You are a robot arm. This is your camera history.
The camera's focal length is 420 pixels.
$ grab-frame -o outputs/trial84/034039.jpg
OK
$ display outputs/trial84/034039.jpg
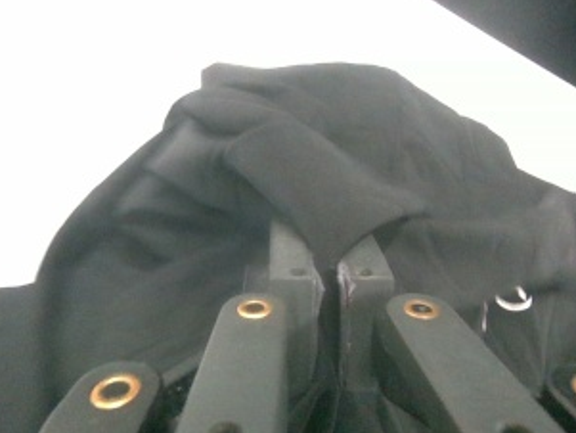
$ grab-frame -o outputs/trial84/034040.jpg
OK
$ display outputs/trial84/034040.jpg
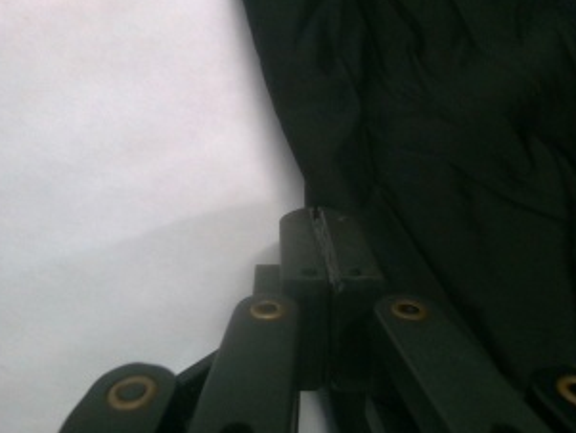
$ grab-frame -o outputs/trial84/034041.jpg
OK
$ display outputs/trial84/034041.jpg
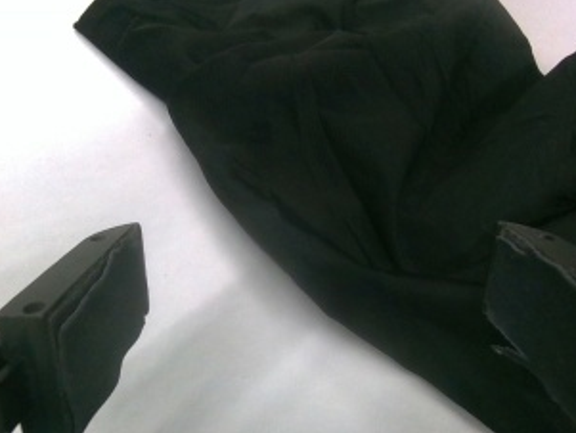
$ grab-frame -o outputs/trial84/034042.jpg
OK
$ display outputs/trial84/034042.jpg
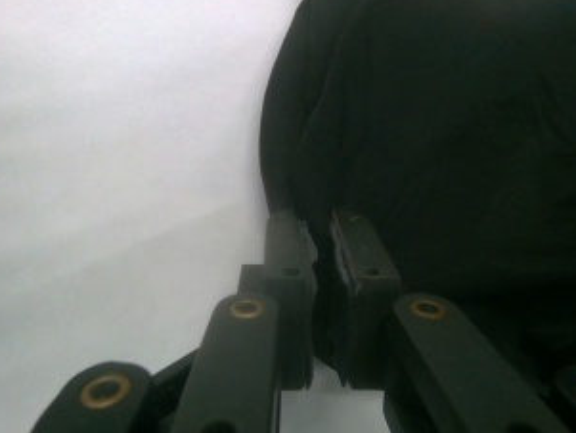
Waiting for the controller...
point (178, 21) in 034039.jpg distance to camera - 29.7 cm.
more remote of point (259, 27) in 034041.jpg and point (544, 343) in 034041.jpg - Point (259, 27) in 034041.jpg.
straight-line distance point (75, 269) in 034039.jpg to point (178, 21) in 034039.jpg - 21.8 cm.
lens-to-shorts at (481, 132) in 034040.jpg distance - 14.8 cm.
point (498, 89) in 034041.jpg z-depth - 22.4 cm.
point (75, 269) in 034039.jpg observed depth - 15.0 cm.
